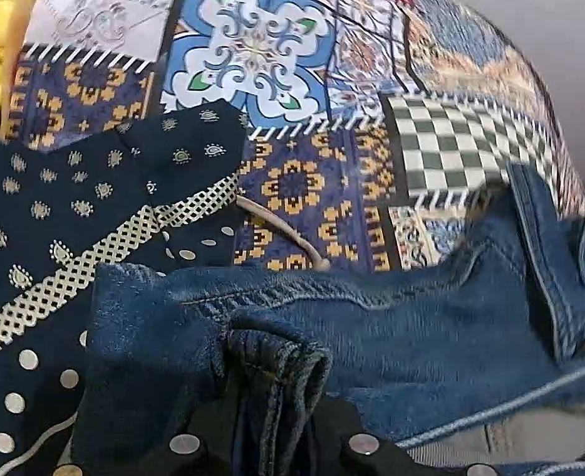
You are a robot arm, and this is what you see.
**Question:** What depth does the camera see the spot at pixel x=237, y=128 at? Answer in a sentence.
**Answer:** It's roughly 23.0 centimetres from the lens.

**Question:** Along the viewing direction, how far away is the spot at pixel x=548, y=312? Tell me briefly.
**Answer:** Approximately 16.8 centimetres.

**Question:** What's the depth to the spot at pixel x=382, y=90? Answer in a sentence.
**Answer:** The spot at pixel x=382, y=90 sits about 29.8 centimetres away.

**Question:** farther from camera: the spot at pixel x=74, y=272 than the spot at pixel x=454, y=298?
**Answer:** no

